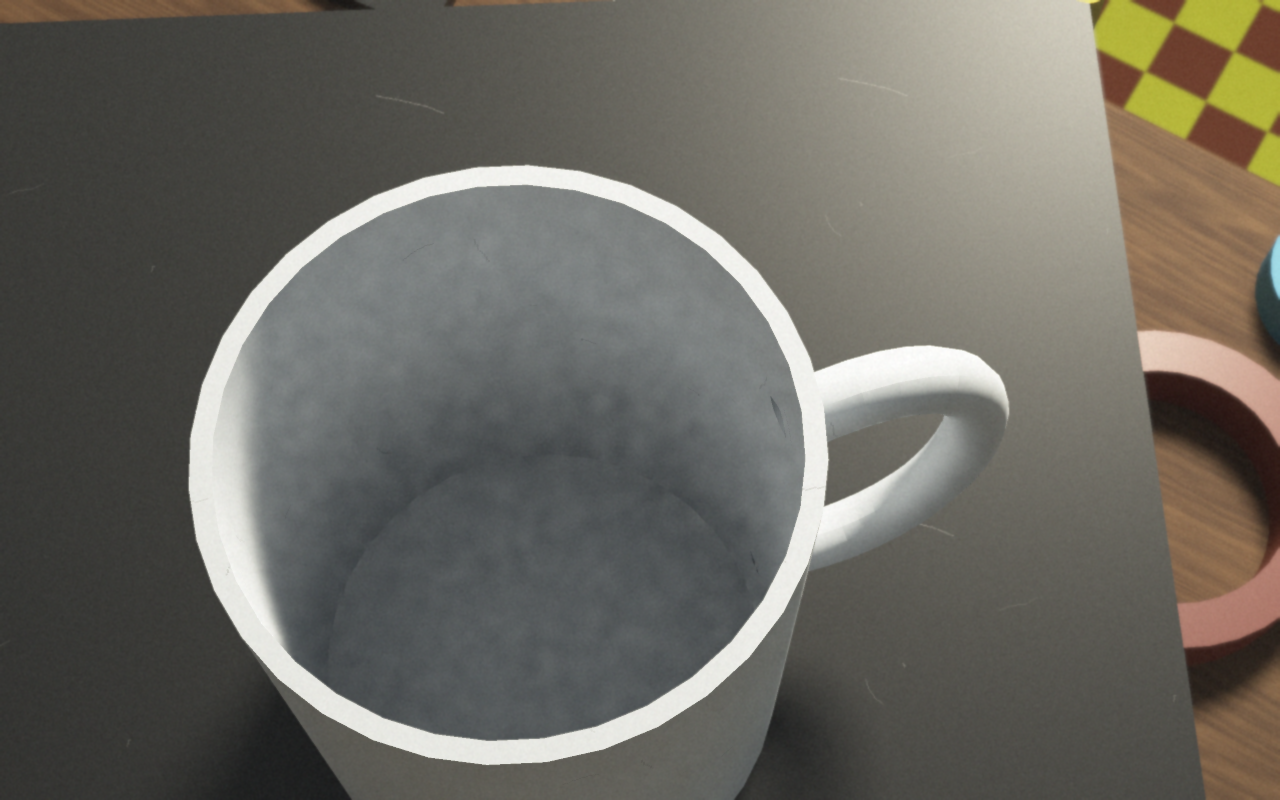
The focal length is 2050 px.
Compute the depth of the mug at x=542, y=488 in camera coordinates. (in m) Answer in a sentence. The camera's distance to the mug at x=542, y=488 comes out to 0.384m.
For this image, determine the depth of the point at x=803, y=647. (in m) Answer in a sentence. The image puts the point at x=803, y=647 at a depth of 0.377m.
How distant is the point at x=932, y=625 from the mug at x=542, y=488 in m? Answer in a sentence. The mug at x=542, y=488 and the point at x=932, y=625 are 0.077m apart.
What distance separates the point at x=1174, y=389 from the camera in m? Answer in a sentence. The point at x=1174, y=389 has a depth from the camera of 0.654m.
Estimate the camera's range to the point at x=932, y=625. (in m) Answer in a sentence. Relative to the camera, the point at x=932, y=625 sits at a depth of 0.378m.
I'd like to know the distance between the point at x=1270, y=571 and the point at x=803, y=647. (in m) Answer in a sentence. The estimated distance from the point at x=803, y=647 to the point at x=1270, y=571 is 0.289m.
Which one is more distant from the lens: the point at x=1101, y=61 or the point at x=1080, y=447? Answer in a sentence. Of the point at x=1101, y=61 and the point at x=1080, y=447, the one with the larger depth is the point at x=1101, y=61.
